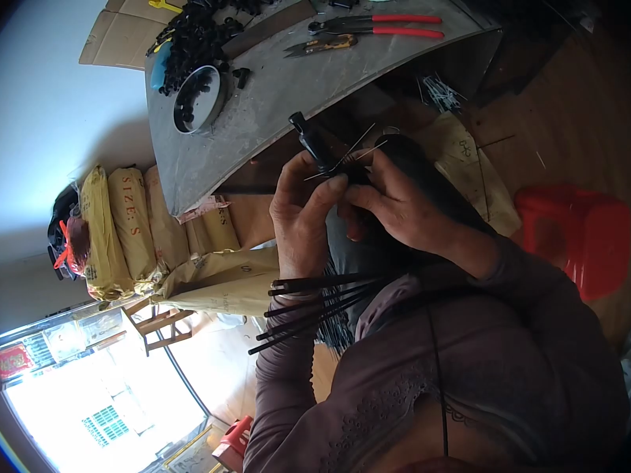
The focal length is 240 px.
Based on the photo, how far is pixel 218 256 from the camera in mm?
1097

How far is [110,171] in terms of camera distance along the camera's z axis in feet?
3.400

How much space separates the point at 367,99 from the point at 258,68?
81.5 cm

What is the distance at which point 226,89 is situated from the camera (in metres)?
0.364

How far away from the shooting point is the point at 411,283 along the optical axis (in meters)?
0.371

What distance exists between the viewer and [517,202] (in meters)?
0.782

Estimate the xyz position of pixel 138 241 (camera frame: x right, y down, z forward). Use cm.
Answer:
(-81.9, 2.7, 90.5)

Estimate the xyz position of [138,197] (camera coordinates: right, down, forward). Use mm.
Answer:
(-912, -199, 994)

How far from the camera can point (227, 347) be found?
1.820 m

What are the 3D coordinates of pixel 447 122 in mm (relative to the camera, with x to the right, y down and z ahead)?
(584, -501, 869)

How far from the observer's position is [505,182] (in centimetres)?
81.6

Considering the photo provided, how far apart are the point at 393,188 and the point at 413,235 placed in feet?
0.158

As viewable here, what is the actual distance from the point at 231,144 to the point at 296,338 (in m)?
0.320

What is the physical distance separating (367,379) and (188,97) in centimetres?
58.0

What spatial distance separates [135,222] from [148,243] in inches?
4.79

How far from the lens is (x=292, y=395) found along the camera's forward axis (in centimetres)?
27.7

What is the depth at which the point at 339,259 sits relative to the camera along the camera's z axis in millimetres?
508

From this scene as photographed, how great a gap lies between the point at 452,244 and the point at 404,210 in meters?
0.062
